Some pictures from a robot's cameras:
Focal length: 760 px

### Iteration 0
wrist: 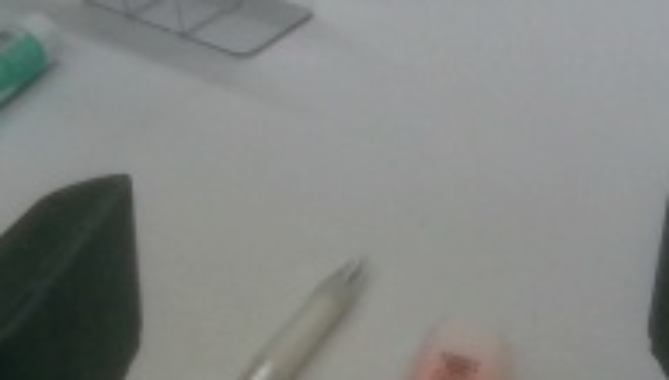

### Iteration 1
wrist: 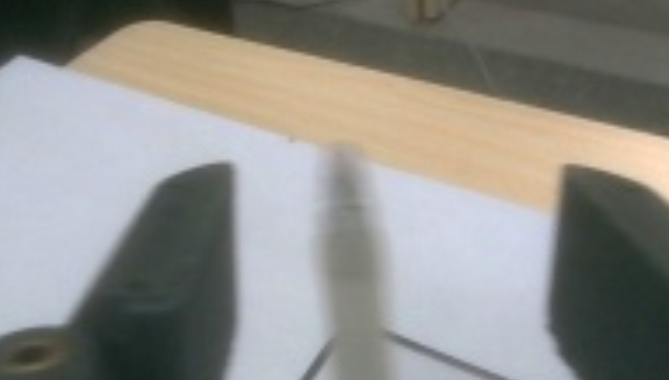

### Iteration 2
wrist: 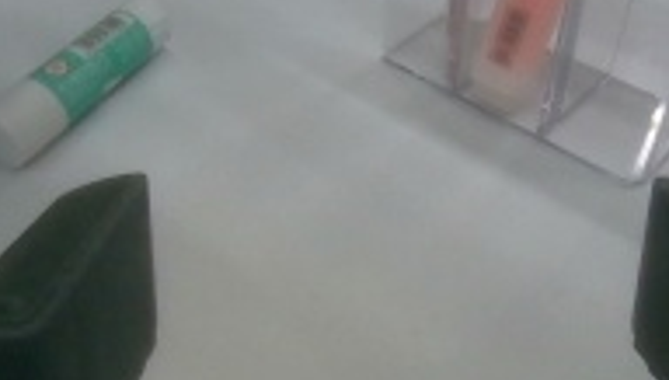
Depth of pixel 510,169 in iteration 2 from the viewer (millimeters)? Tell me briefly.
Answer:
293 mm from the camera.
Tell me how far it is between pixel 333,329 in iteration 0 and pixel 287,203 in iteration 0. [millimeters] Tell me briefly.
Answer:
Around 62 mm.
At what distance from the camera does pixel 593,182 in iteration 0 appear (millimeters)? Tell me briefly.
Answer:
I'd estimate 290 mm.
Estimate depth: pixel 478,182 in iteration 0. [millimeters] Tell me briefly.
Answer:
Approximately 293 mm.
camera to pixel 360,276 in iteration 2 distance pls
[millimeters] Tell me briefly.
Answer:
It's roughly 256 mm from the lens.
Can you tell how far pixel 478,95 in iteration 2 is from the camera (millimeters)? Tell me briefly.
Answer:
Roughly 312 mm from the viewpoint.
